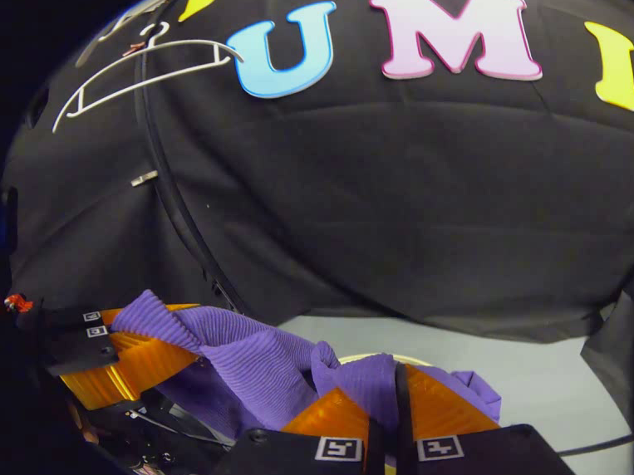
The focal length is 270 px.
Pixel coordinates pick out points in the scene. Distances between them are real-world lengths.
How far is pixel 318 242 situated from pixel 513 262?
1.836ft

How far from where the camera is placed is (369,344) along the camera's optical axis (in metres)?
0.99

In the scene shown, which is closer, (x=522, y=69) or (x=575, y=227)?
(x=522, y=69)

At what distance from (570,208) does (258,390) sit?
2.315 feet

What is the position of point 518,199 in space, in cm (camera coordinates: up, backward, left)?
(10.4, -45.6, -43.9)

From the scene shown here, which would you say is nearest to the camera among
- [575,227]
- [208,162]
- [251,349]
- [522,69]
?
[251,349]

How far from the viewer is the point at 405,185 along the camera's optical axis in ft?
1.83

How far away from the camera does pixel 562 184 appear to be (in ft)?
1.26

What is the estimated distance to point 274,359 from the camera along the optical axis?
6.11 inches

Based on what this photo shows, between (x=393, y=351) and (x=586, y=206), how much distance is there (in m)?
0.90

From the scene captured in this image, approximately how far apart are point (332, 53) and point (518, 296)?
0.92 meters

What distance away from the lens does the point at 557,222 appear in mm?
437

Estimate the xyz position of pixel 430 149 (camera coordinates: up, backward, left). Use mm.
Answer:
(214, -487, -224)

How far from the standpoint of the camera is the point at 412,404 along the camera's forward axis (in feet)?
0.28

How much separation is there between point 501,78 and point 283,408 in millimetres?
639

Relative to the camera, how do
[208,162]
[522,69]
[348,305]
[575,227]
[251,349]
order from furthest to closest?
[348,305] > [208,162] > [575,227] > [522,69] > [251,349]

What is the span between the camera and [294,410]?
5.67 inches

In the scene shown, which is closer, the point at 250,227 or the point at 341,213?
the point at 341,213

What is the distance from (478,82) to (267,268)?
880 millimetres

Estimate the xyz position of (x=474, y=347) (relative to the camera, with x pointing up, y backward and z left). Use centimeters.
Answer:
(-49.9, -81.9, -59.1)

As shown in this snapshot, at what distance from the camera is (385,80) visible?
0.44m

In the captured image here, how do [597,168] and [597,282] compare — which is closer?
[597,168]

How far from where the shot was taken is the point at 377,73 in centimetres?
44.1
